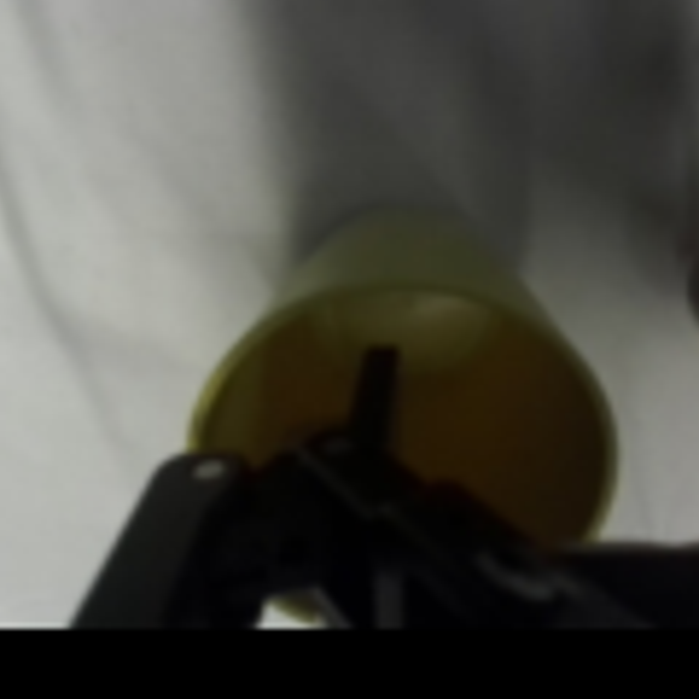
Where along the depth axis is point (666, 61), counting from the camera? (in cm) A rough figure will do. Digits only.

16

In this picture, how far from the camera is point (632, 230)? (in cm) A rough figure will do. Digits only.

18

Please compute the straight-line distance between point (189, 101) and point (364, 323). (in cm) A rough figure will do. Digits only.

7

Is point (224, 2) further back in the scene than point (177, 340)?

No

